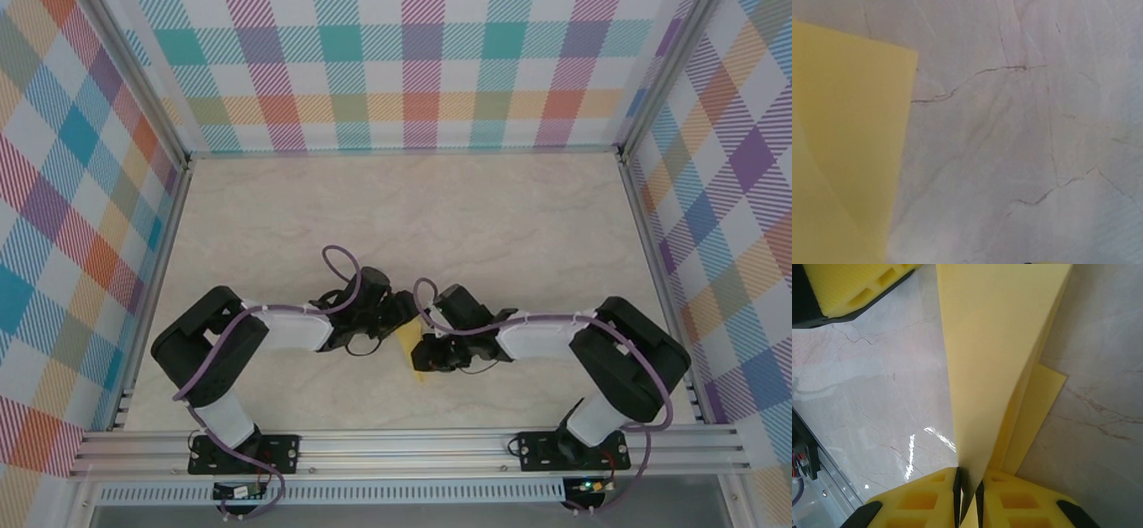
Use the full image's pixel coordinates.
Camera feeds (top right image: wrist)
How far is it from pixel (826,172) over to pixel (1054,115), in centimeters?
10.2 centimeters
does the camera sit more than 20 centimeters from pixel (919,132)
No
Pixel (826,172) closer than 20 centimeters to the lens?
Yes
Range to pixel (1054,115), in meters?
0.180 meters
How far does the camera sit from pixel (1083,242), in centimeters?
22.7 centimeters
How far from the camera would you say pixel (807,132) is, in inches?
3.7 inches
